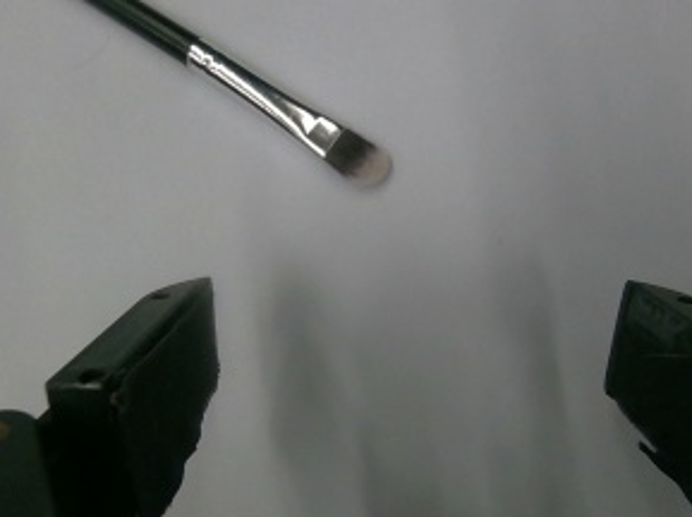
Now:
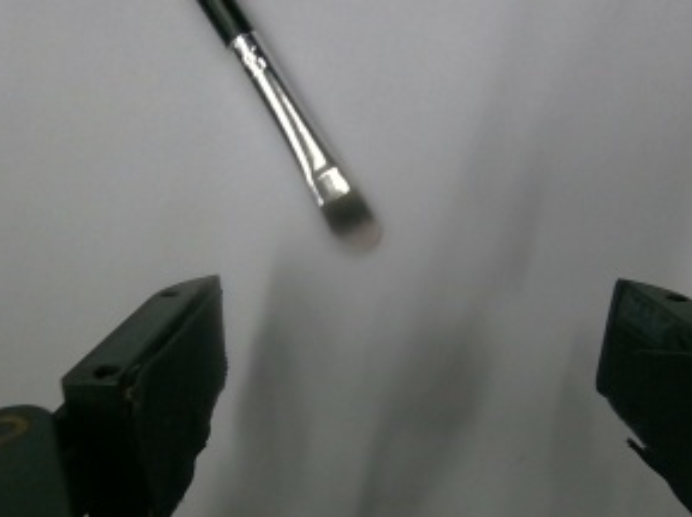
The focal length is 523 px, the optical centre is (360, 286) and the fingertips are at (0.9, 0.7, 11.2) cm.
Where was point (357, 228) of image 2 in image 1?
[365, 161]
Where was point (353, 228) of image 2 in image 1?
[360, 162]
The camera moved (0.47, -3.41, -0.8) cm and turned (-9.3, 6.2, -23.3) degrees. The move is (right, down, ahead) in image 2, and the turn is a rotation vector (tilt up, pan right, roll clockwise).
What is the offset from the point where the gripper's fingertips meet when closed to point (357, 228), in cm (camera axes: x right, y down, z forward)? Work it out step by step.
Match in image 1: (365, 161)
Lens distortion: small
Without the rotation = (365, 161) rotated by (9.3, -6.2, 23.3) degrees = (378, 71)
Shift in y = 71 - 228 = -157 px
Pixels from centre = 71 - 286 = -215 px
Depth = (focal length × move down - pixels from centre × move ahead) / shift = (523 × (-3.41) - (-215) × (-0.8)) / (-157) = (-1783.43 - 172) / (-157) = -1955.43 / (-157) = 12.5 cm
Right of the camera = (x - centre x) × depth / focal length = (357 - 360) × 12.5 / 523 = -0.1 cm
Down from the camera = (y - centre y) × depth / focal length = (228 - 286) × 12.5 / 523 = -1.4 cm
Offset = (right, down, depth) - fingertips = (-0.1, -1.4, 12.5) - (0.9, 0.7, 11.2) = (-1.0, -2.1, 1.3) cm
Between the fingers? no
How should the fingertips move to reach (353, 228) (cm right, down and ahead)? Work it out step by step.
Match in image 1: (360, 162)
Lens distortion: small
Without the rotation = (360, 162) rotated by (9.3, -6.2, 23.3) degrees = (373, 69)
Shift in y = 69 - 228 = -159 px
Pixels from centre = 69 - 286 = -217 px
Depth = (focal length × move down - pixels from centre × move ahead) / shift = (523 × (-3.41) - (-217) × (-0.8)) / (-159) = (-1783.43 - 173.6) / (-159) = -1957.03 / (-159) = 12.3 cm
Right of the camera = (x - centre x) × depth / focal length = (353 - 360) × 12.3 / 523 = -0.2 cm
Down from the camera = (y - centre y) × depth / focal length = (228 - 286) × 12.3 / 523 = -1.4 cm
Offset = (right, down, depth) - fingertips = (-0.2, -1.4, 12.3) - (0.9, 0.7, 11.2) = (-1.1, -2.1, 1.1) cm
Between the fingers? no
